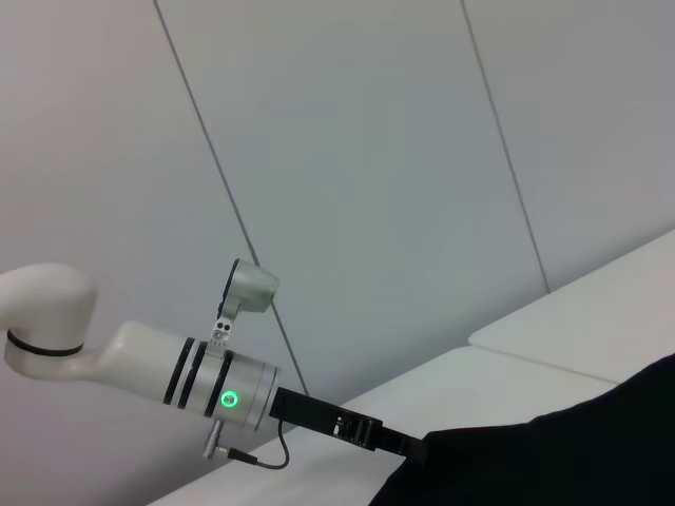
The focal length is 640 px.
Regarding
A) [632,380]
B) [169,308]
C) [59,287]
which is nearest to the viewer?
[59,287]

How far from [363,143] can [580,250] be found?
38.4cm

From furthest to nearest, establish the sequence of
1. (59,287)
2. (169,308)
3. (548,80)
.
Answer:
(548,80) → (169,308) → (59,287)

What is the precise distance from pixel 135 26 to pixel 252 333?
397 mm

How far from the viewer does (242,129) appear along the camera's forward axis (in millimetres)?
804

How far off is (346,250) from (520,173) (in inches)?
11.30

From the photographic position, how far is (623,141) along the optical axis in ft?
3.224

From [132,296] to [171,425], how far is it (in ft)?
0.553

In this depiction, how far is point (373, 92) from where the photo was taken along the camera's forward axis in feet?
2.800

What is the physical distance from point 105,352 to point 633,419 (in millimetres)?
425

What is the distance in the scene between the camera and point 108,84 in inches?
29.55

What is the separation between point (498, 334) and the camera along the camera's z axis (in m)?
0.845

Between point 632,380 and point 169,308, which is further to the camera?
point 169,308

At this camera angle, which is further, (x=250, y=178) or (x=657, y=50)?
(x=657, y=50)

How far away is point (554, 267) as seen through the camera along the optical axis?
3.176ft

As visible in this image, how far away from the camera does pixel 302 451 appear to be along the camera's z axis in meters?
0.715

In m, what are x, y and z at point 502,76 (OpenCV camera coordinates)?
(0.225, -0.253, 0.910)

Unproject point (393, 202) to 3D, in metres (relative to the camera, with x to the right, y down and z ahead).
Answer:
(0.069, -0.072, 0.877)

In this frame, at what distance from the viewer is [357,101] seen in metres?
0.848

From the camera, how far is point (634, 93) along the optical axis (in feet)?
3.213

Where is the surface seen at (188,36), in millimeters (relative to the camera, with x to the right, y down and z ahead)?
(-186, -263, 774)

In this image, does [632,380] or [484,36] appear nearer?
[632,380]

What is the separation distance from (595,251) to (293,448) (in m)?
0.560
